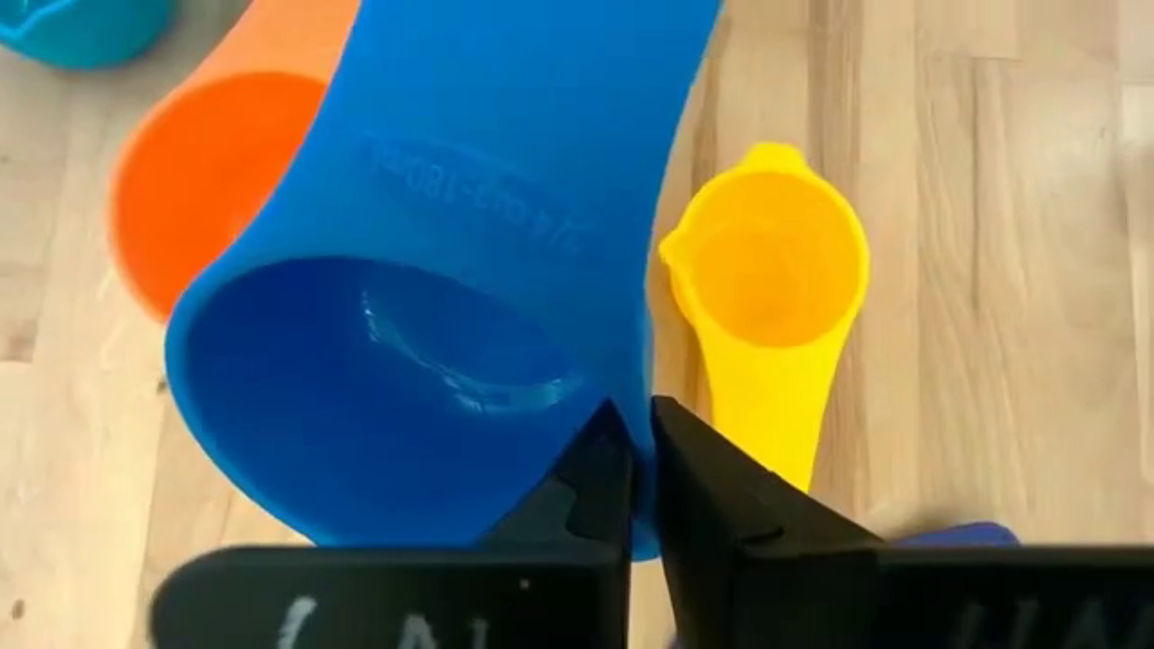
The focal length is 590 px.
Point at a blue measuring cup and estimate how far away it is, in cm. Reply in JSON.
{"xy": [410, 327], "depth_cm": 13.0}
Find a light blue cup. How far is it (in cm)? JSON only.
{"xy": [82, 35], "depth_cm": 19.1}
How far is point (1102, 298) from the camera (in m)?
0.241
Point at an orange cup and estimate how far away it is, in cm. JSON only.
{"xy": [210, 150], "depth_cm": 17.9}
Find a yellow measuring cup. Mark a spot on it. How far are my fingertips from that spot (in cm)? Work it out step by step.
Where the fingertips would meet: pixel (635, 432), depth: about 11.0 cm
Yellow measuring cup: pixel (763, 253), depth: about 22.8 cm
Forward = object depth - fingertip depth = 22.8 - 11.0 = 11.8 cm
Right of the fingertips: about 6.1 cm
Down from the fingertips: about -4.9 cm
Straight-line distance = sqrt(forward^2 + right^2 + down^2) = sqrt(11.8^2 + 6.1^2 + (-4.9)^2) = 14.2 cm
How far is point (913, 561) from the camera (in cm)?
3.5
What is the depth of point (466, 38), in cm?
8.4
